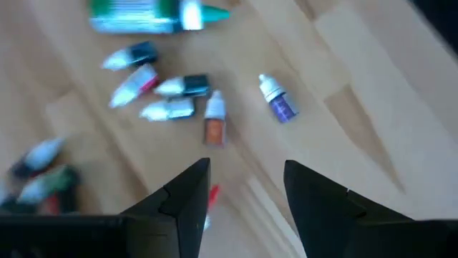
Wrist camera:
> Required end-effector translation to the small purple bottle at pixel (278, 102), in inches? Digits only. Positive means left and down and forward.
-1.2, -0.4, +4.1
